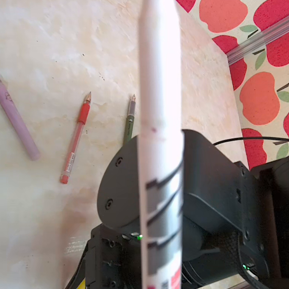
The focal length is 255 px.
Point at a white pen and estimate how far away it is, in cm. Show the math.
Position in the image: (159, 81)
Edges: (138, 172), (183, 172)
Apparent size = 183 - 138 = 45 px
Actual size ~ 1.0 cm
Depth = focal length * actual size / apparent size = 255 * 1.0 / 45 = 5.7 cm
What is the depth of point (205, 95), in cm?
70.6
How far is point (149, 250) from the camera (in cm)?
6.1
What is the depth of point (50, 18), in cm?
35.7
